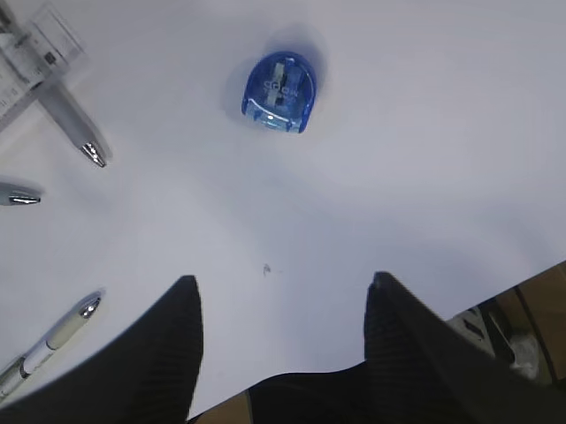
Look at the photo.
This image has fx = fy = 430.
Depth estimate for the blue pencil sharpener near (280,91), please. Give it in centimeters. 22.2 cm
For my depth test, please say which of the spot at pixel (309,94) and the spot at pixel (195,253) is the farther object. the spot at pixel (195,253)
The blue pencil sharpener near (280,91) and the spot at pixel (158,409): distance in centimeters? 16.9 cm
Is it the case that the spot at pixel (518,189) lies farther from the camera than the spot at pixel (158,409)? yes
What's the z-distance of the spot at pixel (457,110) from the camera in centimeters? 23.4 cm
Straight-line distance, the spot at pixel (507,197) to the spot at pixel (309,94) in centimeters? 12.9 cm
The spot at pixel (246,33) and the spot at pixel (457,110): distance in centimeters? 12.0 cm
